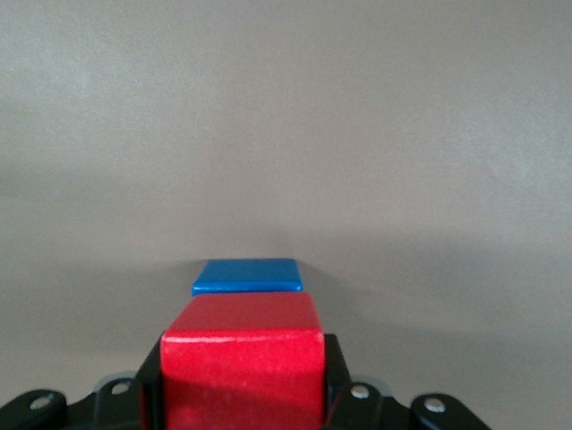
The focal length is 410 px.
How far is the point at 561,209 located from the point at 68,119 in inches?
10.87

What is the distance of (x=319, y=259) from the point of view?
0.228 metres

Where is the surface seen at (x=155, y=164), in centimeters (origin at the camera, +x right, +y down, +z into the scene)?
(-7.0, -2.7, 21.8)

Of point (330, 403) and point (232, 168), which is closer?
point (330, 403)

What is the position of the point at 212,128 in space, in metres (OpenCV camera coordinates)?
(-0.039, -0.046, 0.217)

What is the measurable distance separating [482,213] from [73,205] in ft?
0.740

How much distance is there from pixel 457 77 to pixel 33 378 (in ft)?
0.949

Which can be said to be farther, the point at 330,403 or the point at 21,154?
the point at 21,154

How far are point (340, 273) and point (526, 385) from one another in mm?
130

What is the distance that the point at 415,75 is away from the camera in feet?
0.716

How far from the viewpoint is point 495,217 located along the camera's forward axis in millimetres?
229

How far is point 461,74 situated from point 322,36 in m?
0.078

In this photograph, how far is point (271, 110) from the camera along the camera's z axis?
0.217 m

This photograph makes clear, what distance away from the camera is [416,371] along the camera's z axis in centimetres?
23.8

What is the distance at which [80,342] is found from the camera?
22.8 centimetres

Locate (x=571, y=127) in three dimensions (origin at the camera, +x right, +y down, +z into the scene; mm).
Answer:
(158, -48, 225)

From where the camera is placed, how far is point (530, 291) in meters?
0.235

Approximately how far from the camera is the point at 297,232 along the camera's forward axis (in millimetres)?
226

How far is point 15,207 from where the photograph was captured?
0.715 ft

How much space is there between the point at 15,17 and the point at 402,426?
9.99 inches

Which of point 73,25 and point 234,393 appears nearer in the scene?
point 234,393
